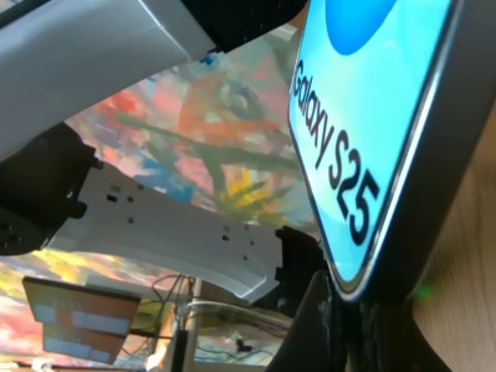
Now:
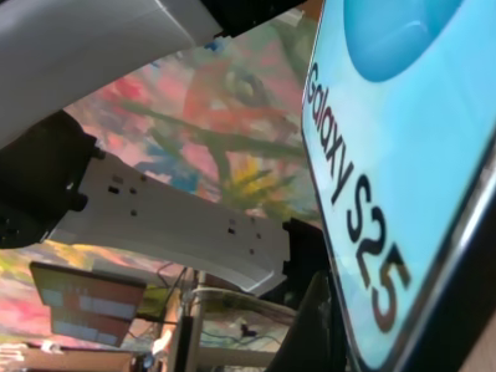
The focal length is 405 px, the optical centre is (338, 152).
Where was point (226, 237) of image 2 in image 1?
[221, 243]
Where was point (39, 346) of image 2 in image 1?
[29, 365]
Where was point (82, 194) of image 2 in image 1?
[81, 202]
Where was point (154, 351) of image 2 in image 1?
[148, 368]
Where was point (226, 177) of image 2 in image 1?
[221, 189]
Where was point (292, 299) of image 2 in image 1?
[286, 304]
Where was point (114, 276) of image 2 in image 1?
[108, 291]
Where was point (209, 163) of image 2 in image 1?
[204, 176]
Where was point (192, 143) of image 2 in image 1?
[187, 156]
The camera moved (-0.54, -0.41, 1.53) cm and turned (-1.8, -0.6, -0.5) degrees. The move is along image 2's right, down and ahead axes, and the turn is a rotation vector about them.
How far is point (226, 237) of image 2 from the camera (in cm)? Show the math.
Match in image 1: (221, 243)
Lens distortion: small
Corrected for the turn = (221, 243) rotated by (1.8, 0.6, 0.5) degrees = (226, 228)
Shift in y = 228 - 237 = -9 px, too small to triangulate
Depth by eye: about 36.4 cm
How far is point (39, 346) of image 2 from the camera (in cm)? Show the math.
Match in image 1: (29, 365)
Lens distortion: small
Corrected for the turn = (29, 365) rotated by (1.8, 0.6, 0.5) degrees = (39, 345)
Shift in y = 345 - 346 = -1 px, too small to triangulate
Depth by eye: about 288.3 cm
